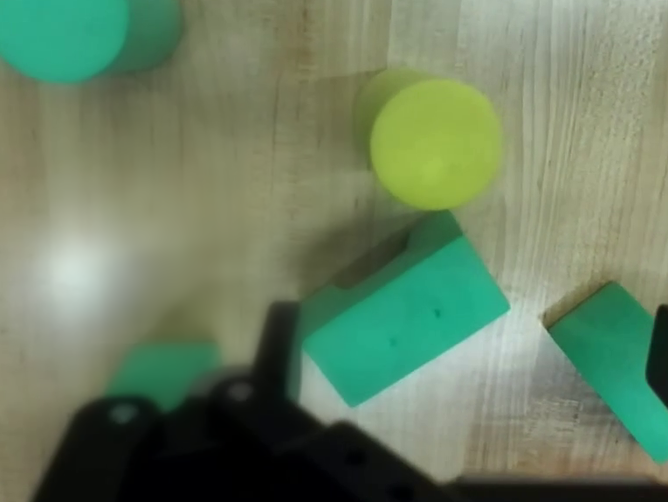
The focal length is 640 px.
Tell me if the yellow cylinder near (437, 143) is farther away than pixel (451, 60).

No.

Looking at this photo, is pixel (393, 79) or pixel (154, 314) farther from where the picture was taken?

As for pixel (393, 79) and pixel (154, 314), the farther away is pixel (154, 314).

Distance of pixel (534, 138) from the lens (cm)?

Looking through the camera, pixel (534, 138) is about 25.8 cm away.

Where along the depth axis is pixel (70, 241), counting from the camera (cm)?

The depth of pixel (70, 241) is 27.1 cm.

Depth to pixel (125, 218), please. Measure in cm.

The z-distance from the camera to pixel (125, 218) is 26.8 cm.

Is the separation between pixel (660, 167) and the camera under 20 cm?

No.

